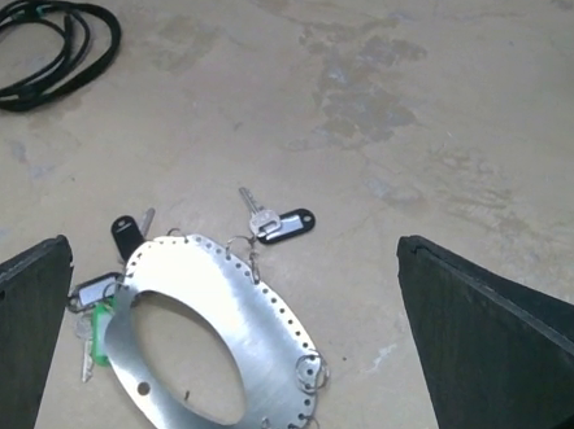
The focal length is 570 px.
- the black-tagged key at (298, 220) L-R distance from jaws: right by 5 cm
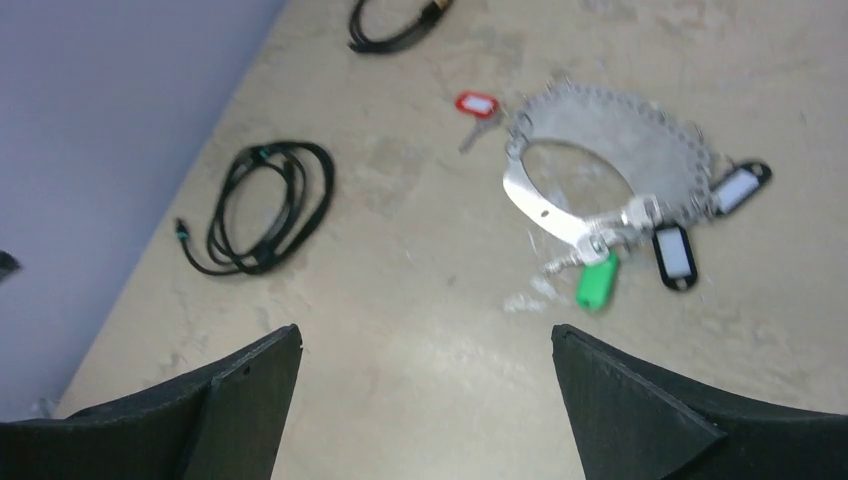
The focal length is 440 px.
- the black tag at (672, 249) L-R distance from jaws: right by 16 cm
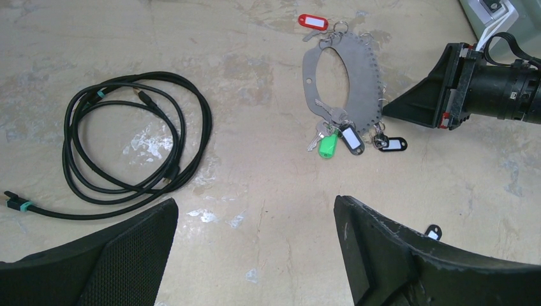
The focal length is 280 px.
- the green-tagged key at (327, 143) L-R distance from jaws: right by 8 cm
